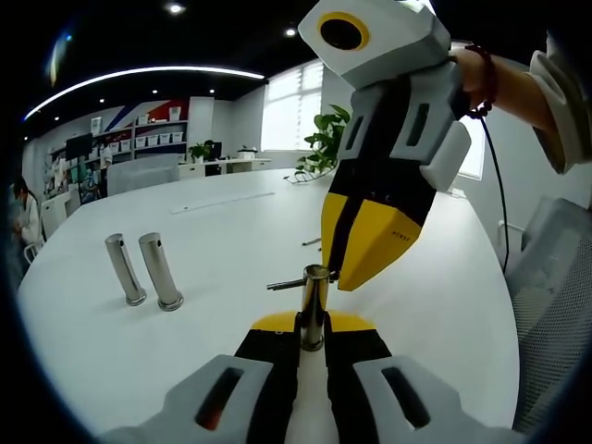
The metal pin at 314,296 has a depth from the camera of 0.10 m.
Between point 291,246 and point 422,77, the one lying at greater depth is point 291,246.
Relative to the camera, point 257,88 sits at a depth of 3.82 m.
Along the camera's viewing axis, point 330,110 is 2.62 m out.
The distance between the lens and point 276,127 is 3.67 m.
